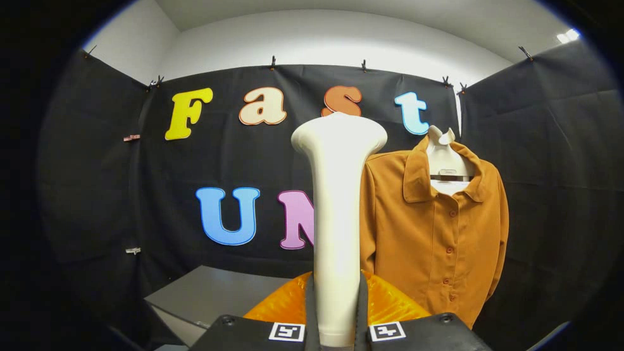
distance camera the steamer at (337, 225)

approx. 12.3 cm

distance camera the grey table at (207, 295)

approx. 40.0 cm

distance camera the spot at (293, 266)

approx. 87.8 cm

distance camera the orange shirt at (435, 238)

approx. 37.4 cm

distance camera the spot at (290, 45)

approx. 104.0 cm

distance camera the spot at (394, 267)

approx. 36.3 cm

